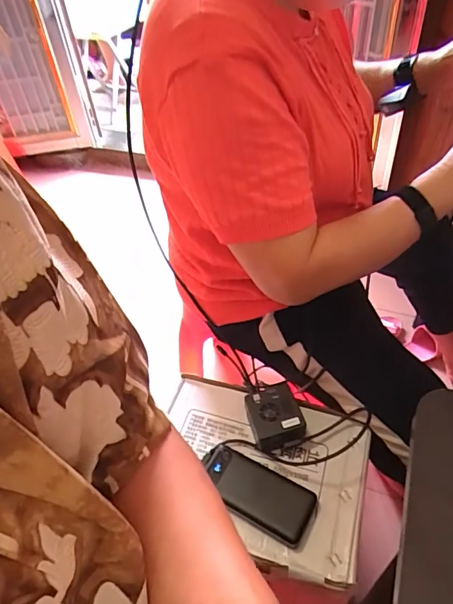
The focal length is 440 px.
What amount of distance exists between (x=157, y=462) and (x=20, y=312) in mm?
144

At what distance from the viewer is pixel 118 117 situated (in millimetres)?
2355

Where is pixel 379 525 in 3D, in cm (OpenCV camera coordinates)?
(34.7, 50.8, 101.0)

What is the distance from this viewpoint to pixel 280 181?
0.51 m

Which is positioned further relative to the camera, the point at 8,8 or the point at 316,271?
the point at 8,8

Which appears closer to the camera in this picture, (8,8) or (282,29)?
(282,29)

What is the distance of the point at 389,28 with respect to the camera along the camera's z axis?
1467mm

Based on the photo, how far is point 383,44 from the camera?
1583 mm

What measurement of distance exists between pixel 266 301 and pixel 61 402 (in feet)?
1.58

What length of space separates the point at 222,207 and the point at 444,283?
85.8cm

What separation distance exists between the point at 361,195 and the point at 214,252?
0.24 metres

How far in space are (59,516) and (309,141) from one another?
1.509 feet

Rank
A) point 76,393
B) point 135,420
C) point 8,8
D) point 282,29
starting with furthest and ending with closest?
point 8,8 > point 282,29 > point 135,420 > point 76,393

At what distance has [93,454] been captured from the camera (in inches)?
10.11

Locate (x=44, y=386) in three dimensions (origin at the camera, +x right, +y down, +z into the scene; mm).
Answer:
(-90, 41, 219)

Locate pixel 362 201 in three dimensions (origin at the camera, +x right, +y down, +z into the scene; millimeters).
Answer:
(205, -152, 669)

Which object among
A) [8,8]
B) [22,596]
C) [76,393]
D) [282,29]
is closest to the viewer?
[22,596]

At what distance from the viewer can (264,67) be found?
0.45 m

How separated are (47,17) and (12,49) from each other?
0.20 meters

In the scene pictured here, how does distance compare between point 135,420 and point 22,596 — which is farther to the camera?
point 135,420

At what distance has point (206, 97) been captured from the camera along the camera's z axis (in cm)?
45.2

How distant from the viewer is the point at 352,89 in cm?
65.5

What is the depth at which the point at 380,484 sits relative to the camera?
1.03 meters
